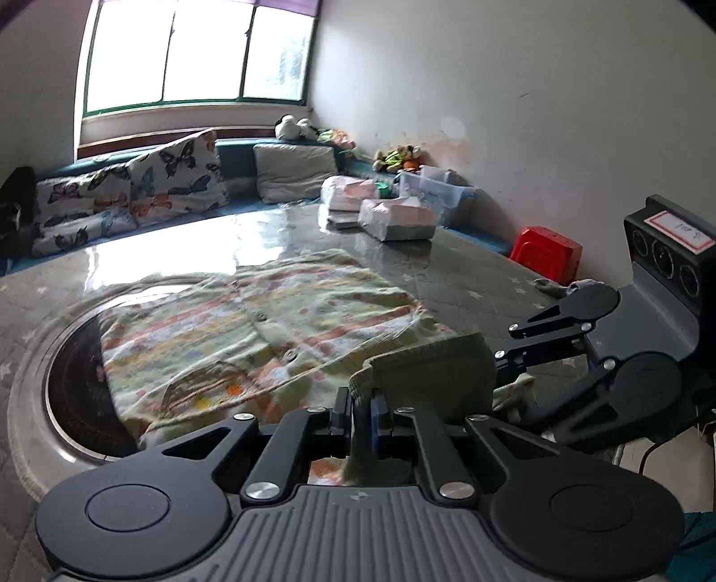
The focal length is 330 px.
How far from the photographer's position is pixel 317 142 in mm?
2180

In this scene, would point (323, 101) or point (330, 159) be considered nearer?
point (330, 159)

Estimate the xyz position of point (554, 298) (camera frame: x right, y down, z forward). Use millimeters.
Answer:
(316, -27, 481)

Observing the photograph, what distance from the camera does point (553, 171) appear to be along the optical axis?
145.1 cm

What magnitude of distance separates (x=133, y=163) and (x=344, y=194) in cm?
144.2

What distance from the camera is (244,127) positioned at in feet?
7.004

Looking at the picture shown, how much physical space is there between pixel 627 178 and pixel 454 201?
3.235 ft

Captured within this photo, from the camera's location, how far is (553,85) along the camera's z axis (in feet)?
4.078

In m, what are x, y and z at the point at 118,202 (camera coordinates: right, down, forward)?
(-1.255, -0.582, 1.313)

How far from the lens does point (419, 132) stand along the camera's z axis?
1997mm

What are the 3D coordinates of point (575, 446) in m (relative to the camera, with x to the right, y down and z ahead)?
(0.101, 0.061, 0.124)

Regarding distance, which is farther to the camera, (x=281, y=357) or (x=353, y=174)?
(x=353, y=174)

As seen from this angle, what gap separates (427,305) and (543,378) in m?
0.162

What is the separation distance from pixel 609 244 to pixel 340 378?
5.730 feet

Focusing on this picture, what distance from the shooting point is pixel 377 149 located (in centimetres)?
230.7

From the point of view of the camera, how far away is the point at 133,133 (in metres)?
1.747

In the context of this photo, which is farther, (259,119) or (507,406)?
(259,119)

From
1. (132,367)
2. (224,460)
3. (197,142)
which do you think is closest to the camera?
(224,460)

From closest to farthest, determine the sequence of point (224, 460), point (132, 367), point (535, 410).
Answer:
point (224, 460)
point (535, 410)
point (132, 367)

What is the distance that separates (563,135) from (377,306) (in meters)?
1.706

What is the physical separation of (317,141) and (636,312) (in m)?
2.444

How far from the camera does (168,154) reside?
1443 mm

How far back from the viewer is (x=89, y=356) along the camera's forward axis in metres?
0.235
